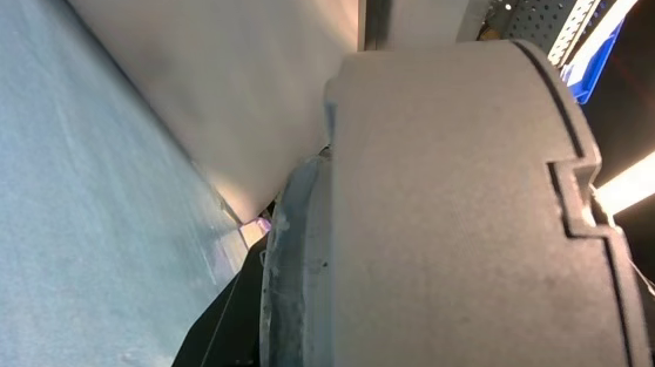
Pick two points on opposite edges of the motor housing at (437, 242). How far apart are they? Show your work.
True size ≈ 5.2 cm
Opposite edges: (268, 242), (625, 242)
Size in pixels = 625 − 268 = 357 px
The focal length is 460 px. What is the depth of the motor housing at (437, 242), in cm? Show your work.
Distance from the camera = focal length × true size ÷ size in pixels = 460 × 5.2 ÷ 357 = 6.7 cm
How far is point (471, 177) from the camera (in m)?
0.06
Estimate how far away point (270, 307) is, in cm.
6.8
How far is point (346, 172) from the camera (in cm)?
6.5
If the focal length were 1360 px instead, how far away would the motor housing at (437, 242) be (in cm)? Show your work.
Distance from the camera = focal length × true size ÷ size in pixels = 1360 × 5.2 ÷ 357 = 19.8 cm
